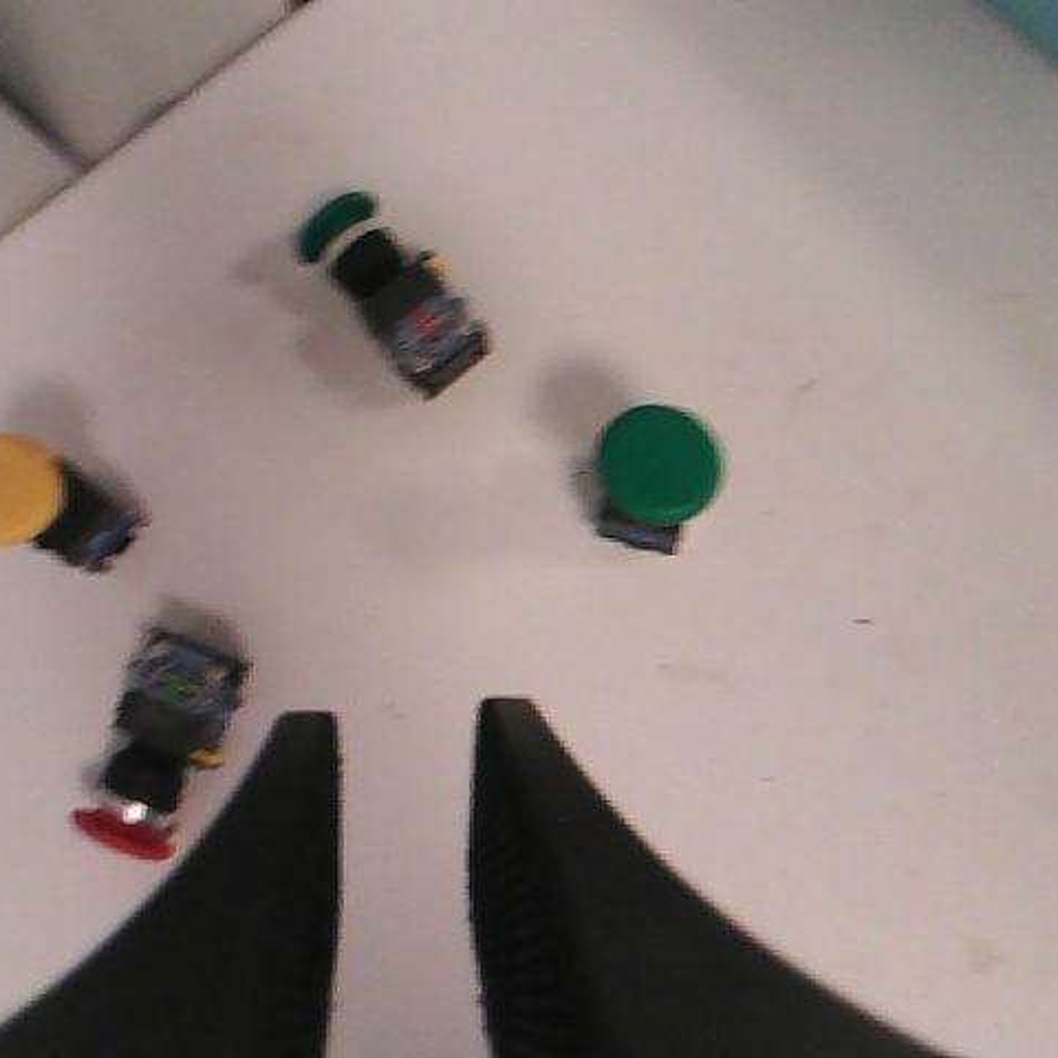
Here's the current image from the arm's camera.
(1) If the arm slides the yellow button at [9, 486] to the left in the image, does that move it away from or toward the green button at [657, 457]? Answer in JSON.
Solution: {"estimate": "away from"}
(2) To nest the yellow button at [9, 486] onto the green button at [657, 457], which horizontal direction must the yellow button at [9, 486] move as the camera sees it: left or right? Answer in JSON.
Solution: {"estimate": "right"}
